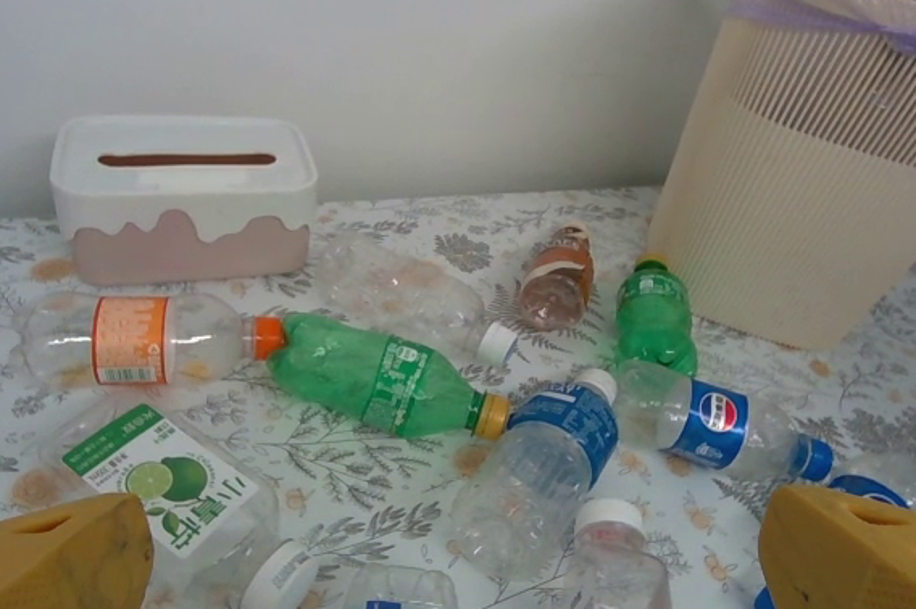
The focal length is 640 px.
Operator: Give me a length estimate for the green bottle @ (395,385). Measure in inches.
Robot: 6.2 in
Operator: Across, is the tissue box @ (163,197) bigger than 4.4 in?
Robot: Yes
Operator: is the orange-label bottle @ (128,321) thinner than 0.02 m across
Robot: No
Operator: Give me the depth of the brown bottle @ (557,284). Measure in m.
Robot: 0.515 m
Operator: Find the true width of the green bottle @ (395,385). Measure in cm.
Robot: 6.0 cm
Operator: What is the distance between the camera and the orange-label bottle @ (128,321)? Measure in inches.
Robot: 15.5 in
